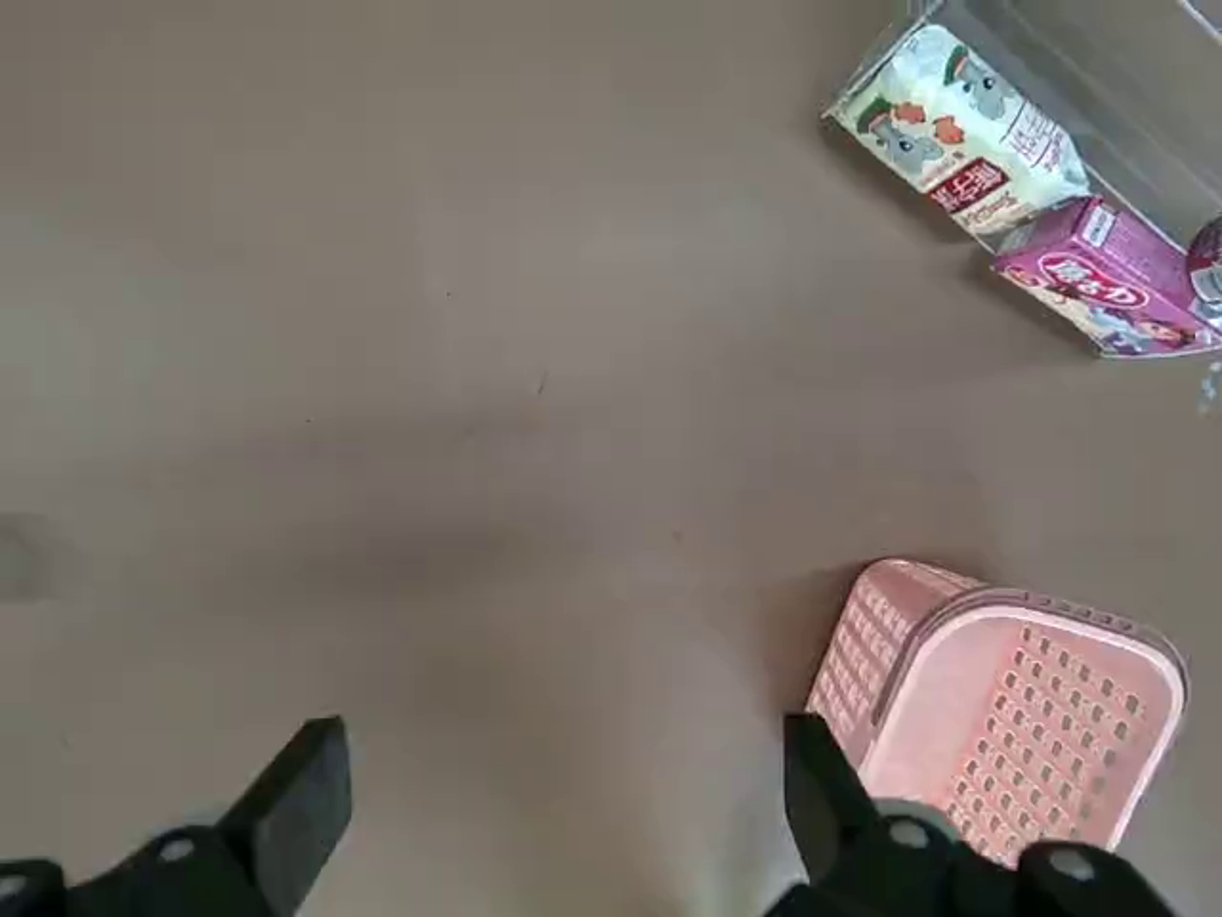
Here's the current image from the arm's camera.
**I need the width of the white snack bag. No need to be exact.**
approx. 91 millimeters

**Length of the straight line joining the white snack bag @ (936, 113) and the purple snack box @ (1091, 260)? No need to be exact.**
approx. 147 millimeters

